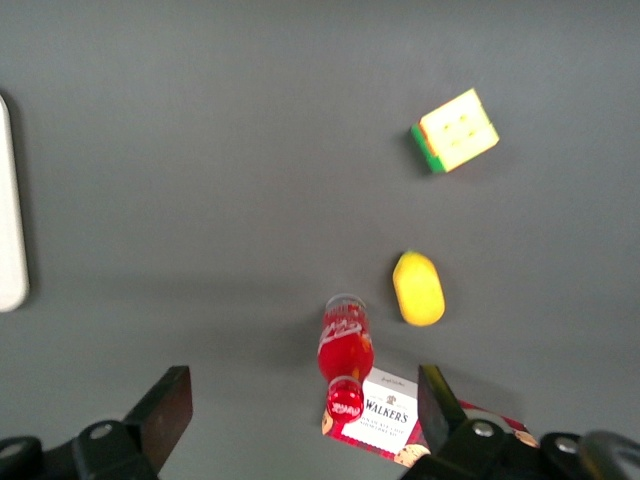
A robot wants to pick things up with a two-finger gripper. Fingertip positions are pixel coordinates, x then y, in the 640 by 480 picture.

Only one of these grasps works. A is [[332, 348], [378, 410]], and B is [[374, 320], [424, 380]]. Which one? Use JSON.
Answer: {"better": "A", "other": "misses"}

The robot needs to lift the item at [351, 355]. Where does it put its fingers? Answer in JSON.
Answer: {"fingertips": [[313, 376], [374, 373]]}

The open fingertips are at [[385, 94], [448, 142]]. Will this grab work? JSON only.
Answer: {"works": false, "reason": "finger_hits_object"}

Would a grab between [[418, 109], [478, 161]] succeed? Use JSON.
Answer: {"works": true}

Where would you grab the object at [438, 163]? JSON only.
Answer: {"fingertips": [[431, 100], [469, 167]]}

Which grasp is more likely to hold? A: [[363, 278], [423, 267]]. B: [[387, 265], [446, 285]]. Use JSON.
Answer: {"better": "B", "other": "finger_hits_object"}

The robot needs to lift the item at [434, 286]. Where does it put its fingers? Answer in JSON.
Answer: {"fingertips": [[385, 293], [444, 279]]}

